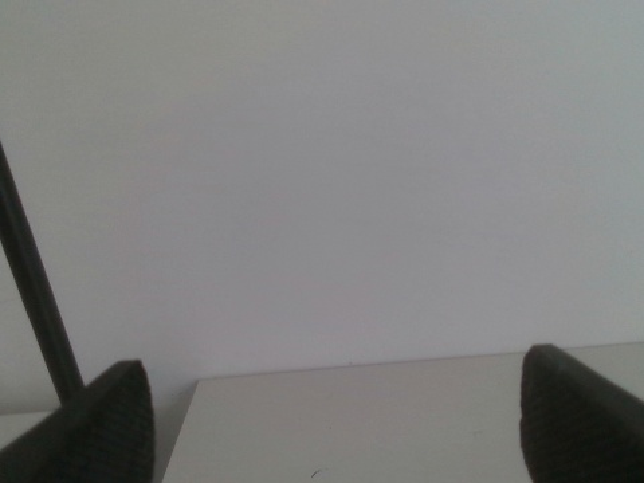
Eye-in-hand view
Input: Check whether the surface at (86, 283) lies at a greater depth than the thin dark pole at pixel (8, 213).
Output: yes
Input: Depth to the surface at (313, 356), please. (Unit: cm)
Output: 68.2 cm
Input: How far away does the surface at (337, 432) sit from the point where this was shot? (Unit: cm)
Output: 59.3 cm
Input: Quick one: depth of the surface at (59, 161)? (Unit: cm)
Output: 59.4 cm
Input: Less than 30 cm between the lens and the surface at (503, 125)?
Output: no
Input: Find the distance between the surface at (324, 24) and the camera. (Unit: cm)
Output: 54.1 cm
